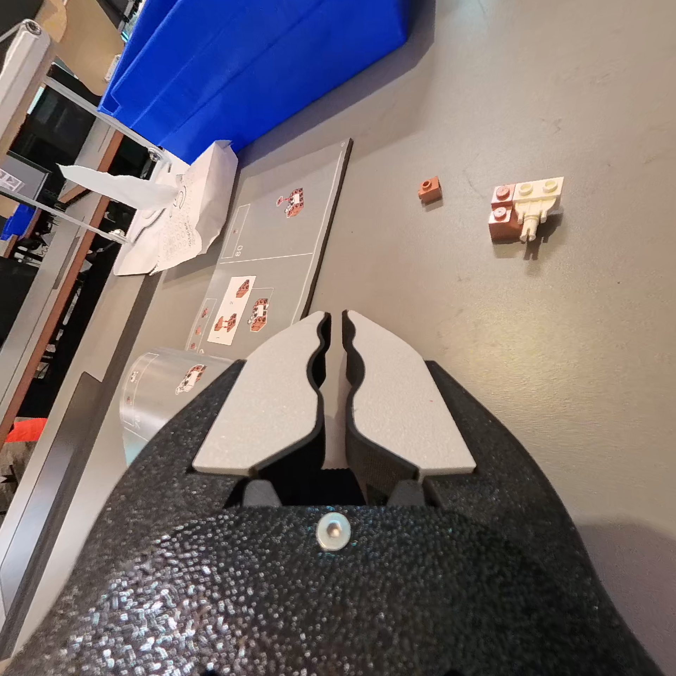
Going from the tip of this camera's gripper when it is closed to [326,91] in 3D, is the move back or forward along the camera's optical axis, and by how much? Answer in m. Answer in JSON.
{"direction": "forward", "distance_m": 0.103}

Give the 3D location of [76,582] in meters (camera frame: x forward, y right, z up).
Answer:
(0.046, -0.043, -0.040)

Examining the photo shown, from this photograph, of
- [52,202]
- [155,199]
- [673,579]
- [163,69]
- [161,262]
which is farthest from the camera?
[52,202]

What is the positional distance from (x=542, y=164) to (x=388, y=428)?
0.145 m

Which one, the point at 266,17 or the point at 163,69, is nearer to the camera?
the point at 266,17

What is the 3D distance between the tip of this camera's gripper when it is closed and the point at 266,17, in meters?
0.226

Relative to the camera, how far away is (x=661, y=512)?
0.276 ft

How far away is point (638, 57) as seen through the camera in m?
0.122

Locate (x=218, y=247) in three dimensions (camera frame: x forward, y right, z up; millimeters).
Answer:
(281, -119, 90)

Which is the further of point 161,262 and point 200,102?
point 161,262

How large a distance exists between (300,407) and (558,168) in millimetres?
153

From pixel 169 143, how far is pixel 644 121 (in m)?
0.385

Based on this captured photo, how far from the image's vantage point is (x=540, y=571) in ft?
0.146

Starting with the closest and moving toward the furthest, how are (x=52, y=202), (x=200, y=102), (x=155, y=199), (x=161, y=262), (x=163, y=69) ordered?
(x=163, y=69) → (x=200, y=102) → (x=161, y=262) → (x=155, y=199) → (x=52, y=202)

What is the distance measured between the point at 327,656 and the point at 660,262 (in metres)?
0.148

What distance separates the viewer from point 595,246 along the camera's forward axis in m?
0.112

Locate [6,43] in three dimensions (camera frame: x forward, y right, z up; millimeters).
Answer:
(303, -354, 314)

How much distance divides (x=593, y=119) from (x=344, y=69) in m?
0.190

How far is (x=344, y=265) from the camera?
182 millimetres

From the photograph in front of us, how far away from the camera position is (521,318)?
119 millimetres

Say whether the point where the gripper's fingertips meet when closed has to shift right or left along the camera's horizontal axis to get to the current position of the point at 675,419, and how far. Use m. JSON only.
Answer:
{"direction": "right", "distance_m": 0.105}

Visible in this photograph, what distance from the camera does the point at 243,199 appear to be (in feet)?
0.897

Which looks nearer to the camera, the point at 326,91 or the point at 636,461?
the point at 636,461

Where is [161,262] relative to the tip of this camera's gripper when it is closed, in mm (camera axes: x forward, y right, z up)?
(172, -195, 73)

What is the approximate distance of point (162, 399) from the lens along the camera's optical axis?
0.581 feet

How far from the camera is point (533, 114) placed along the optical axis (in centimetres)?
14.1

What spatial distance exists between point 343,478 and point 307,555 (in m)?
0.100
